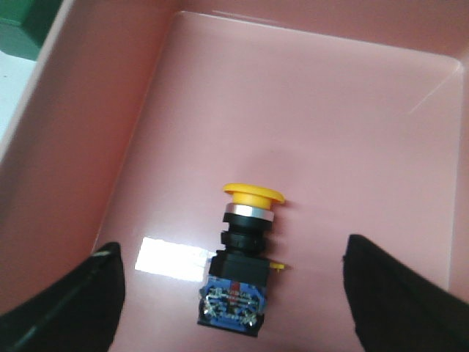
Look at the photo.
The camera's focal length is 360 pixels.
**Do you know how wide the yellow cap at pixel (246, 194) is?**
Looks like 1.2 centimeters.

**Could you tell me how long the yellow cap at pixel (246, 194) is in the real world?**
It measures roughly 3.7 centimeters.

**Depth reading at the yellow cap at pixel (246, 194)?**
Estimated at 21.3 centimeters.

